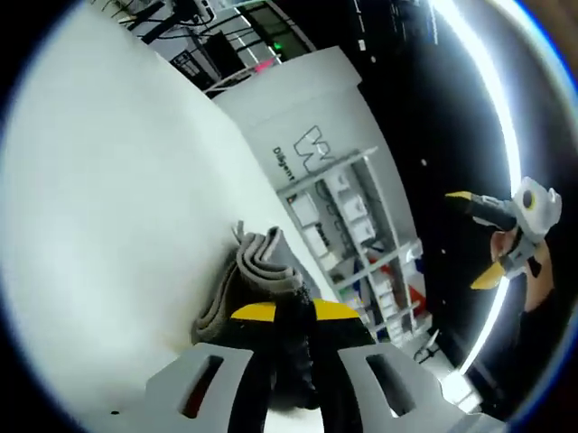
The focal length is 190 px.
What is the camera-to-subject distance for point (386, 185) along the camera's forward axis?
114.92 inches

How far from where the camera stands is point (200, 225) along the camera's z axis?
17.6 centimetres

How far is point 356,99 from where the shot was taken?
2489mm

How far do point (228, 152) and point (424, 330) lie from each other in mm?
6145

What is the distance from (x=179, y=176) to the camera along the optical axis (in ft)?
0.575

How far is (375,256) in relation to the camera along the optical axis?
3174 mm

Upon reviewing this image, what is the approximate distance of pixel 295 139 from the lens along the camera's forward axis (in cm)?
259.2

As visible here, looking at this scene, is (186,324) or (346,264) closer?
(186,324)

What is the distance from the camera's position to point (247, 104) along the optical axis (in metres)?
2.215

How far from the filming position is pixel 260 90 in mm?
2171

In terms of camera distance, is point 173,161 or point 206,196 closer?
point 173,161

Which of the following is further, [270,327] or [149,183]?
[149,183]

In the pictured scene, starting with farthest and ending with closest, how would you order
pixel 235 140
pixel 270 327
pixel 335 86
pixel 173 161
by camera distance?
pixel 335 86
pixel 235 140
pixel 173 161
pixel 270 327

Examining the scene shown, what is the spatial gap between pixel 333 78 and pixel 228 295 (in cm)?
299.6

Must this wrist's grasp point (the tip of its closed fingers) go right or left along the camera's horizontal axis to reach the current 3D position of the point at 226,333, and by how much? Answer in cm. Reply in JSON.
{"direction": "left", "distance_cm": 2.6}

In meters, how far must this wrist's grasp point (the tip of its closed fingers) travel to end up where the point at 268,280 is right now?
0.015

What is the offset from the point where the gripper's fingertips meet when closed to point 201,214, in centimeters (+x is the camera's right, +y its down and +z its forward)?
(-9.4, -5.2, 6.5)

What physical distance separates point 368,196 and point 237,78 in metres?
2.519

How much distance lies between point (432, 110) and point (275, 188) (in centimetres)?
239.6

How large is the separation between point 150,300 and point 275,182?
106.96 inches

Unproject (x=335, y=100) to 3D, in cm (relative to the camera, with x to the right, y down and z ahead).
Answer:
(65.1, -173.4, 246.5)

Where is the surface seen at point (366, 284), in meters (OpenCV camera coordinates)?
(1.453, 1.355, 3.405)

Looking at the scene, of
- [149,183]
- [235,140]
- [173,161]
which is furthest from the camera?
[235,140]

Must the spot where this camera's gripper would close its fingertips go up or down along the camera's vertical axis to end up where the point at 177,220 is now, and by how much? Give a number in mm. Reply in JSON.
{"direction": "up", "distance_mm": 46}

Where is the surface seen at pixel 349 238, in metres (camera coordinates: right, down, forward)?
(0.944, 0.375, 3.033)

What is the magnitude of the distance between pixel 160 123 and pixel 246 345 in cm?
24.0

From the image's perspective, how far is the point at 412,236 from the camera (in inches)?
108.33
